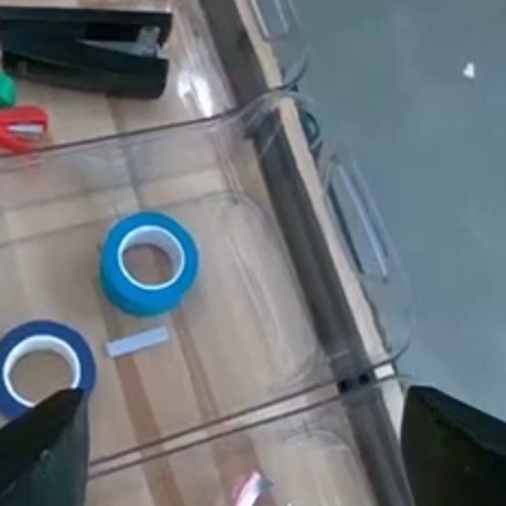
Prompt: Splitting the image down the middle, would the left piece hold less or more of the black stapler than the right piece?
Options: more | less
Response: more

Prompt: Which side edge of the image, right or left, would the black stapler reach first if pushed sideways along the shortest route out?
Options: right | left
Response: left

